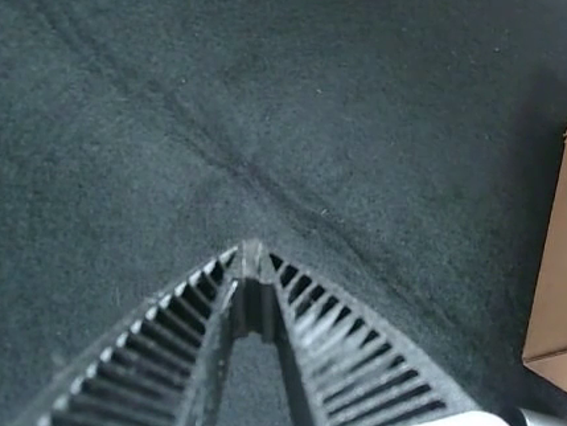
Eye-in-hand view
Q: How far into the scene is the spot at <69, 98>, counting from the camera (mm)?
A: 205 mm
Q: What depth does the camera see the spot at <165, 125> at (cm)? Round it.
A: 21 cm
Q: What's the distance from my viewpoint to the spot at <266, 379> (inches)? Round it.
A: 7 in
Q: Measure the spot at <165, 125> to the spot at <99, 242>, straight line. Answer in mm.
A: 51 mm
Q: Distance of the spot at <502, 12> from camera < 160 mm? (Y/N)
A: N
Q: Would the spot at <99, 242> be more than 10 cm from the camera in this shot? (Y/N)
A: Y
